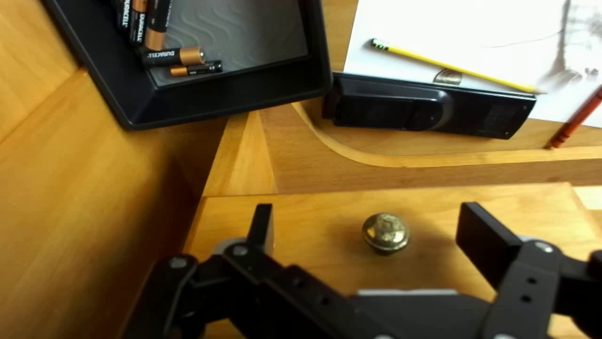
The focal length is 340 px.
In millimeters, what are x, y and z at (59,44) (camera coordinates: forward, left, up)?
(237, 168, 87)

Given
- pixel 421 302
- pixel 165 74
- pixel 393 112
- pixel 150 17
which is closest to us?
pixel 421 302

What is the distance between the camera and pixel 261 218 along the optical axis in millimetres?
141

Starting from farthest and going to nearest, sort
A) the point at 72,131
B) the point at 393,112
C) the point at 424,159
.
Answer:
1. the point at 424,159
2. the point at 393,112
3. the point at 72,131

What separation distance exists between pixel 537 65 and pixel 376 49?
0.140 m

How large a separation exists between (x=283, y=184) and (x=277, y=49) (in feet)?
0.520

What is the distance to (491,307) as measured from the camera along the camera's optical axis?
0.261 ft

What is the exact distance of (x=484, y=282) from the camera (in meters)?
0.150

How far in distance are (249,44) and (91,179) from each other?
6.13 inches

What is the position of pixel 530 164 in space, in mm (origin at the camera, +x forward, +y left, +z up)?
(360, -235, 8)

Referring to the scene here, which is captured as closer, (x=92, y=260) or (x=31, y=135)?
(x=31, y=135)

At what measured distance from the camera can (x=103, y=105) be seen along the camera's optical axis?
26.2 cm

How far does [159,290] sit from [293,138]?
0.857 ft

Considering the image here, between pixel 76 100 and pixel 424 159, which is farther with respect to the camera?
pixel 424 159

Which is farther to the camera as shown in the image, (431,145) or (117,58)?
(431,145)

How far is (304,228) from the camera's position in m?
0.180

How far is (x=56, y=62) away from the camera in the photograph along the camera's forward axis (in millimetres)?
234

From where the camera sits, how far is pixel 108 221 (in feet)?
0.859

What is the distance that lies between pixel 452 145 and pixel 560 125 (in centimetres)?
10.2

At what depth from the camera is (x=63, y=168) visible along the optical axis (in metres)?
0.224

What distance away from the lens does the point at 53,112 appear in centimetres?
22.0

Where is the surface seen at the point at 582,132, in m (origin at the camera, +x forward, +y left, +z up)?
(0.346, -0.279, 0.040)

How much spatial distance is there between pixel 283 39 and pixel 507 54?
190mm
